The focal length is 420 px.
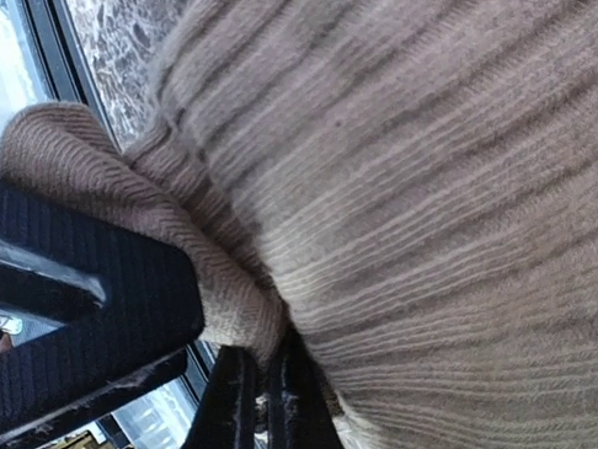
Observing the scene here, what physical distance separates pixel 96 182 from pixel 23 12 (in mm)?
140

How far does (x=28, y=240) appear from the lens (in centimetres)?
5.3

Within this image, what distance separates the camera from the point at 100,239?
0.06 metres

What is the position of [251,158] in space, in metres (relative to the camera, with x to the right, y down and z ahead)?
(-0.008, -0.011, 0.071)

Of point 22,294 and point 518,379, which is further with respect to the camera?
point 22,294

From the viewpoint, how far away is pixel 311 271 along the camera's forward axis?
0.235ft

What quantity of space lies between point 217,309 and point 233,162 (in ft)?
0.09

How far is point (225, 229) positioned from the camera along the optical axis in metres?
0.08

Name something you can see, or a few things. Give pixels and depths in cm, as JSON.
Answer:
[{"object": "tan ribbed sock", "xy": [432, 155], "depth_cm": 5.3}]

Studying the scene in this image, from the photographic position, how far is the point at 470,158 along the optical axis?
5.0 cm

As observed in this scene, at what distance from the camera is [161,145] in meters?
0.08

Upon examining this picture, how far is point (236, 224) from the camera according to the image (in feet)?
0.26

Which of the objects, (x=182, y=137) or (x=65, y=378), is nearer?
(x=65, y=378)

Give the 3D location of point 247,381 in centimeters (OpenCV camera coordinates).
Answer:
(-0.8, 2.5, 6.3)

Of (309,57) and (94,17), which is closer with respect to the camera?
(309,57)

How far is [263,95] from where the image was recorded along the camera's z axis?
2.56 inches

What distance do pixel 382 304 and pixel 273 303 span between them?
0.02 meters
